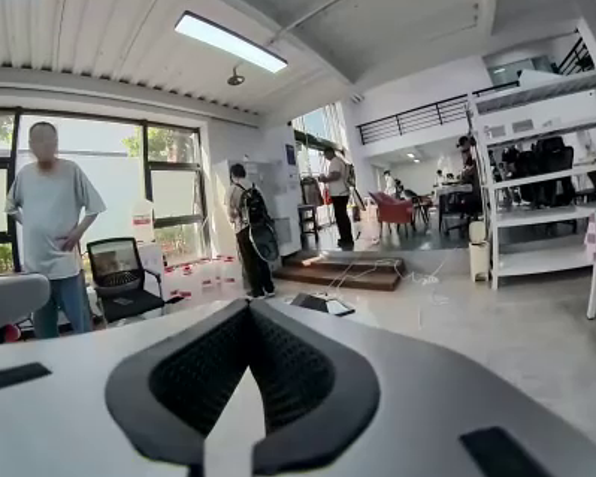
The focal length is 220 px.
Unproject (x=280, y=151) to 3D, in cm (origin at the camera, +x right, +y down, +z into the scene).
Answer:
(-33.9, -179.7, 445.7)

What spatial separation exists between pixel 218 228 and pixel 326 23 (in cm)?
296.4

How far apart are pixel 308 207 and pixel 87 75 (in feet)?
13.992

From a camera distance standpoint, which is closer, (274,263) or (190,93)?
(190,93)

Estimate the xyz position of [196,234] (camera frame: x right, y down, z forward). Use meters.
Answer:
(-1.594, -0.035, 3.342)

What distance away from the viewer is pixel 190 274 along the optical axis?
2.423 meters

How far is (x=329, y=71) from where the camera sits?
2333 mm

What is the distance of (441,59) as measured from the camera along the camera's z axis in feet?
7.021

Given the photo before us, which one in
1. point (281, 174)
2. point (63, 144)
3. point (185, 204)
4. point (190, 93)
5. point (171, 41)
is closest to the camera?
point (171, 41)

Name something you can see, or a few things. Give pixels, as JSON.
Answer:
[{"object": "shelving", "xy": [541, 190]}]

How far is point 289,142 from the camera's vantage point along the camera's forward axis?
472.2 centimetres

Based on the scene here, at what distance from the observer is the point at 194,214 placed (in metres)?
3.248

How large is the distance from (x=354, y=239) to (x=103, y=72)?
4578mm

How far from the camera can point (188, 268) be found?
8.178ft

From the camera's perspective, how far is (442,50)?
207.5cm

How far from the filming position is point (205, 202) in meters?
3.315

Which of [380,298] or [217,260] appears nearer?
[380,298]

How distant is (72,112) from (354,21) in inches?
138.55
